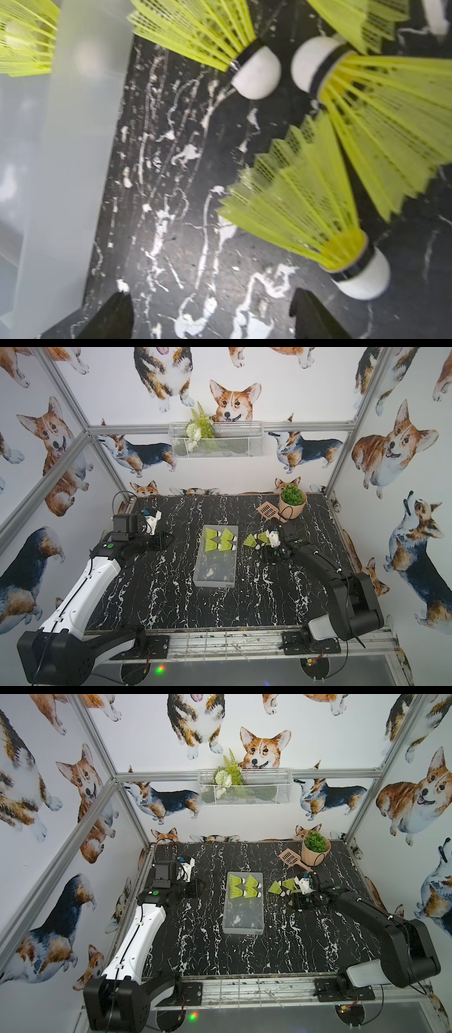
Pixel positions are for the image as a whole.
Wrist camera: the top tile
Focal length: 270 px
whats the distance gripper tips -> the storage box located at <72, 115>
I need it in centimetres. 13.2
